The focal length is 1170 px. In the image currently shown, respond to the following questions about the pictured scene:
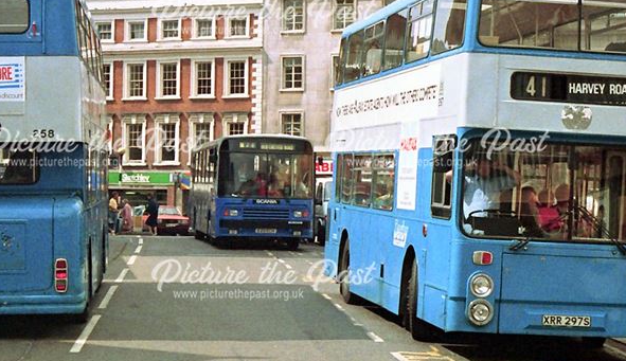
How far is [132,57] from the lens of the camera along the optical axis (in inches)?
2702

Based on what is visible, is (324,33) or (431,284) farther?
(324,33)

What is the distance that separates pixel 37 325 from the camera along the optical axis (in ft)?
49.0

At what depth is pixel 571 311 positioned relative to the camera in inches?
482

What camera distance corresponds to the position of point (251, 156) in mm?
33231

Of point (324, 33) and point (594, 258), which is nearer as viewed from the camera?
point (594, 258)

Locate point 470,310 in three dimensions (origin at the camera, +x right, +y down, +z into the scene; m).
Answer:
(1.62, 1.34, 12.16)

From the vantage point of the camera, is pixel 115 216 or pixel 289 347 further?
pixel 115 216

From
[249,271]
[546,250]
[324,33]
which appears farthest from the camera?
[324,33]

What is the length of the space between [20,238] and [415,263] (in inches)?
180

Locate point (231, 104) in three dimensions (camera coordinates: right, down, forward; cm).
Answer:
(-465, -435, 6646)

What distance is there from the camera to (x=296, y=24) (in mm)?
64613

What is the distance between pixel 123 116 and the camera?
68.6 meters

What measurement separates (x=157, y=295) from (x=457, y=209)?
775 centimetres

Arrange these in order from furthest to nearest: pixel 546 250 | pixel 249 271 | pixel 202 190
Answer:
pixel 202 190, pixel 249 271, pixel 546 250

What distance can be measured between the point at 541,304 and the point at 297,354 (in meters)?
2.62

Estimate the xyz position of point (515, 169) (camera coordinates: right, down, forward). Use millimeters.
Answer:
(2095, -111, 12213)

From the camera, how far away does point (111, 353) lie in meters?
12.4

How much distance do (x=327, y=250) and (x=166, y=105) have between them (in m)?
49.1

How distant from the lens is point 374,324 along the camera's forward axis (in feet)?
51.2

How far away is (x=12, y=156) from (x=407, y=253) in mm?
4910

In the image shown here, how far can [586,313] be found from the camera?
12.2 meters

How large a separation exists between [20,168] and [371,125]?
5179 mm
